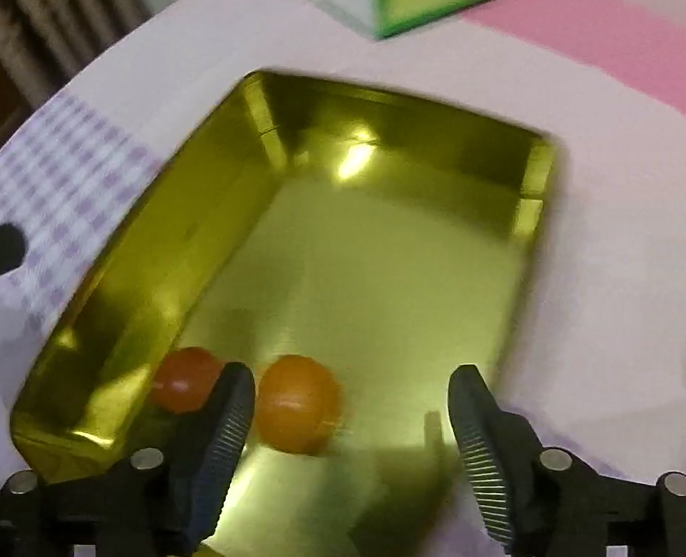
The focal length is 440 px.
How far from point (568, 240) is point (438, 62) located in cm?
16.4

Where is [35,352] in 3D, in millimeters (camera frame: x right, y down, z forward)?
(-188, 48, 222)

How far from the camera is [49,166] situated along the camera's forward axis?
0.984ft

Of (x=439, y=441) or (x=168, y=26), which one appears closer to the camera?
(x=439, y=441)

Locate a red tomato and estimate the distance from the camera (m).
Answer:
[184,379], 0.176 m

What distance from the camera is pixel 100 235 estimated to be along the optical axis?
0.828ft

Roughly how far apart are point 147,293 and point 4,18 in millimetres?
1004

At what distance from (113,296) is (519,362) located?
0.20 metres

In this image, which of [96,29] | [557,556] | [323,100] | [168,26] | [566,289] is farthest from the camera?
[96,29]

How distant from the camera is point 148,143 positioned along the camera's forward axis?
0.935 ft

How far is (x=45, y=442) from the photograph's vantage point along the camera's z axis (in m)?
0.17

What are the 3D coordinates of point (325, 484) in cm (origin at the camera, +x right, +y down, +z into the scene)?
(-0.8, 8.7, 17.3)

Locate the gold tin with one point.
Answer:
[541, 181]

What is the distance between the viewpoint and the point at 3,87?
78.9cm

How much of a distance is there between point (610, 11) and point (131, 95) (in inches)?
17.31

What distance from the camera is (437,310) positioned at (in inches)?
7.93

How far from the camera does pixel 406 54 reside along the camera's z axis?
29.4 centimetres

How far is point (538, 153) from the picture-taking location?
0.608 ft

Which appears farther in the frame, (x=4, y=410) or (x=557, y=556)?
(x=4, y=410)
